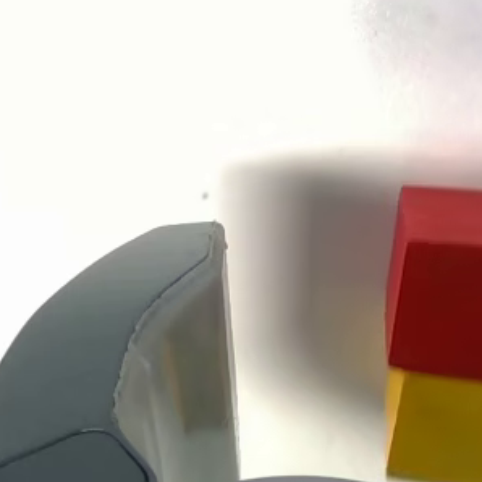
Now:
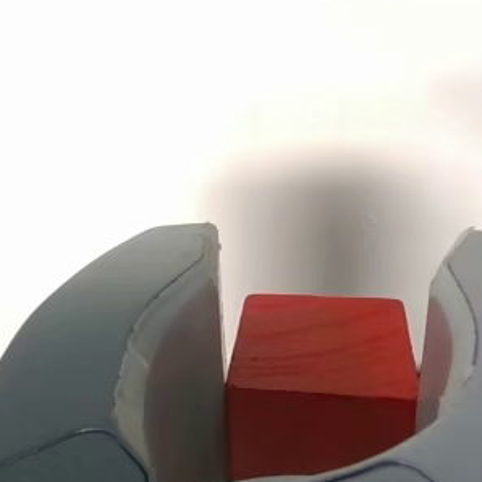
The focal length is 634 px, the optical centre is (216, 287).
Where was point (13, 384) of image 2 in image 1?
on the gripper
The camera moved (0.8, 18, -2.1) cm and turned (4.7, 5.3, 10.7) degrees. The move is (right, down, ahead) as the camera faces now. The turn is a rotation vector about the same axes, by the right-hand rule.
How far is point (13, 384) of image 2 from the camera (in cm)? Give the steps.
Match in image 1: it moves with the camera, so can't triangulate
Depth ≈ 8.4 cm
